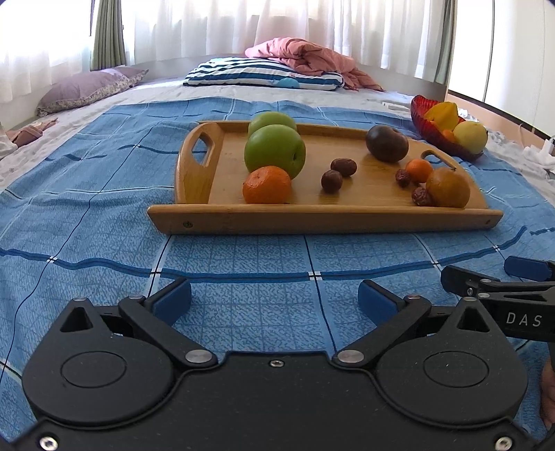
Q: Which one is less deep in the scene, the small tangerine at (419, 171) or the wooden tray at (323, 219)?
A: wooden tray
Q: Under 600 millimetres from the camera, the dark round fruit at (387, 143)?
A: yes
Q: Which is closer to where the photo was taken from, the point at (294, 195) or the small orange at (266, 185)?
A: small orange at (266, 185)
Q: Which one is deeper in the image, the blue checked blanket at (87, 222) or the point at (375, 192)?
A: point at (375, 192)
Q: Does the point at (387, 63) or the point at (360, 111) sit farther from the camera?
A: point at (387, 63)
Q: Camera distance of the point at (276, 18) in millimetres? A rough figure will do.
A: 1211
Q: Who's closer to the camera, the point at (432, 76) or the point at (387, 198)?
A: point at (387, 198)
